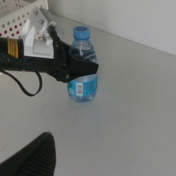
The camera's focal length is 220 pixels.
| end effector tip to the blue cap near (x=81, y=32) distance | 12.3 in |
